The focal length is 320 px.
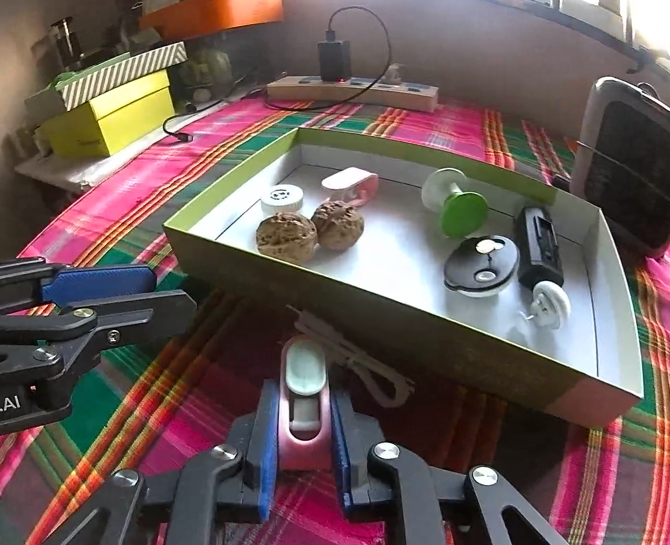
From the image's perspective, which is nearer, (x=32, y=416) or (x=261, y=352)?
(x=32, y=416)

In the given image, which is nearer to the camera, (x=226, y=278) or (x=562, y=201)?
(x=226, y=278)

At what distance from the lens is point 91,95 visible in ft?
0.978

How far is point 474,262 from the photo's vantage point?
0.509ft

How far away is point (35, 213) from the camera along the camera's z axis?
0.706 m

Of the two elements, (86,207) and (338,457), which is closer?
(338,457)

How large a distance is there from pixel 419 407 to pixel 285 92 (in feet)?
1.566

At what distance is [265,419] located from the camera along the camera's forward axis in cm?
8.7

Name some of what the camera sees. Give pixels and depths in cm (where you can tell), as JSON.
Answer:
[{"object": "grey-black heater", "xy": [633, 165]}, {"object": "white cord", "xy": [355, 355]}, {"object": "shallow box", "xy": [355, 318], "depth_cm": 12.8}]

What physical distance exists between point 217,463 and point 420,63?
23.98 inches

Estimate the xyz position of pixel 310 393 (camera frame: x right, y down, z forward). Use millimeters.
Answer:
(-8, 41, 103)

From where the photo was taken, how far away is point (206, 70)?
0.479 metres

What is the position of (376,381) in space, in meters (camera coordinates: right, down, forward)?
(0.018, 0.044, 0.126)

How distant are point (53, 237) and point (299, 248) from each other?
10.48 inches

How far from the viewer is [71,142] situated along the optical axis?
15.26 inches

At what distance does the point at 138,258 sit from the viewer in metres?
0.193

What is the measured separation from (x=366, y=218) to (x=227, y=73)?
48.8 cm

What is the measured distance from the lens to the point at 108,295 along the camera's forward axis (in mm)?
127
